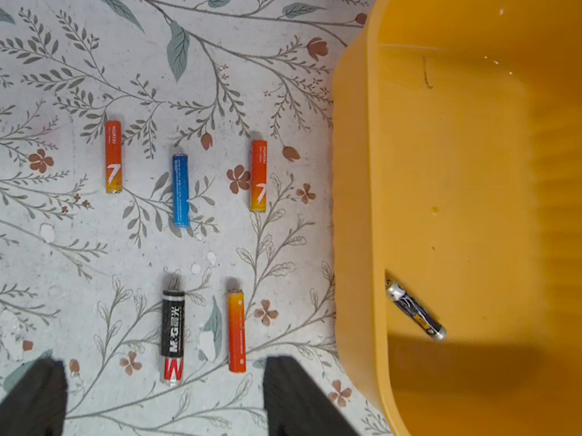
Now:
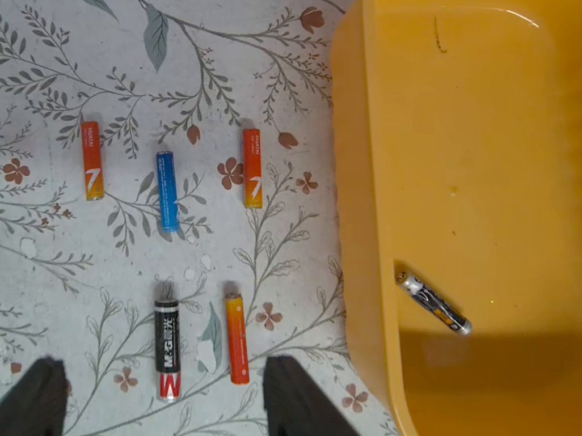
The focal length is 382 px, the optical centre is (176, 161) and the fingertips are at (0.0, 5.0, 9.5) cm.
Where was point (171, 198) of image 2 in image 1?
[183, 197]
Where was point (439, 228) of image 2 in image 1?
[421, 243]
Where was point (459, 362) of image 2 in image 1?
[434, 365]
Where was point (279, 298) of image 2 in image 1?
[276, 296]
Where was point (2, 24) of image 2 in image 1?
[37, 25]
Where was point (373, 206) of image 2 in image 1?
[370, 212]
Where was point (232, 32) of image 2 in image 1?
[247, 53]
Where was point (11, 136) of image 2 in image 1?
[38, 128]
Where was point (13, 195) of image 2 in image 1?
[36, 183]
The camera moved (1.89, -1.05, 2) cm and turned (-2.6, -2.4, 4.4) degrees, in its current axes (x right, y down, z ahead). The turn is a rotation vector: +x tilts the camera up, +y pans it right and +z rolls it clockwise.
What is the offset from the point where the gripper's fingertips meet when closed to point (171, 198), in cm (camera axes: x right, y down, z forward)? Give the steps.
Match in image 1: (183, 197)
Lens distortion: small
Corrected for the turn = (183, 197) rotated by (2.6, 2.4, -4.4) degrees = (201, 178)
Shift in x = 201 − 171 = 30 px
Pixels from centre = 201 − 176 = 25 px
Depth = (focal length × move right − pixels from centre × move ahead) / shift = (382 × 1.89 − 25 × 2) / 30 = (721.98 − 50) / 30 = 671.98 / 30 = 22.4 cm
Right of the camera ≈ -0.3 cm
Down from the camera ≈ 2.0 cm
Offset = (right, down, depth) − fingertips = (-0.3, 2.0, 22.4) − (0.0, 5.0, 9.5) = (-0.3, -3.0, 12.9) cm
Between the fingers? no
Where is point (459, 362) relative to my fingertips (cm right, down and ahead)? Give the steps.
Match in image 1: (434, 365)
Lens distortion: small
Corrected for the turn = (434, 365) rotated by (2.6, 2.4, -4.4) degrees = (466, 328)
Shift in y = 328 − 362 = -34 px
Pixels from centre = 328 − 161 = 167 px
Depth = (focal length × move down − pixels from centre × move ahead) / shift = (382 × (-1.05) − 167 × 2) / (-34) = (-401.1 − 334) / (-34) = -735.1 / (-34) = 21.6 cm
Right of the camera ≈ 16.1 cm
Down from the camera ≈ 10.7 cm
Offset = (right, down, depth) − fingertips = (16.1, 10.7, 21.6) − (0.0, 5.0, 9.5) = (16.1, 5.7, 12.1) cm
Between the fingers? no
